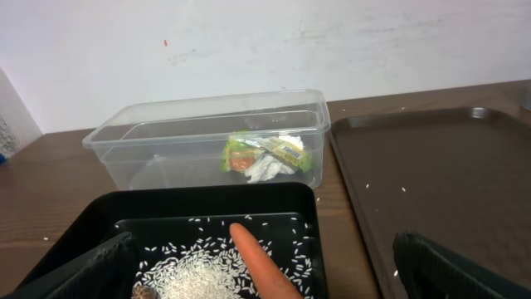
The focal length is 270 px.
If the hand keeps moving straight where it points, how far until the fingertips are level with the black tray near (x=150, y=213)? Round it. Looks like 8 in.
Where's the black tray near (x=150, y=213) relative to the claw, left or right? Easy: left.
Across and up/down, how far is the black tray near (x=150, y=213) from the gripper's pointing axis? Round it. Move the gripper 6 in to the left and 6 in down.
